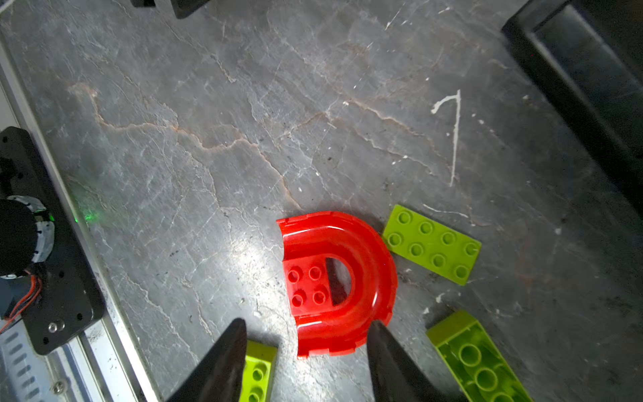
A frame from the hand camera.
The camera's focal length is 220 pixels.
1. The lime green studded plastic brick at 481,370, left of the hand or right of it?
right
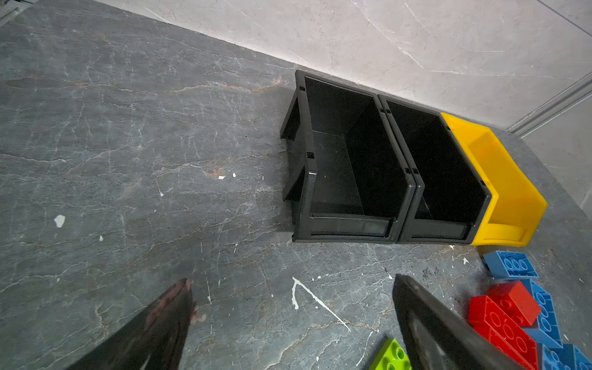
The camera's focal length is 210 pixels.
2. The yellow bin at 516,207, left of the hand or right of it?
right
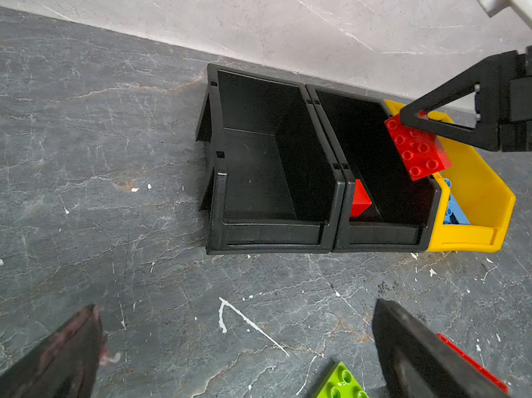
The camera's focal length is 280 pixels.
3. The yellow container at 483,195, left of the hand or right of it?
right
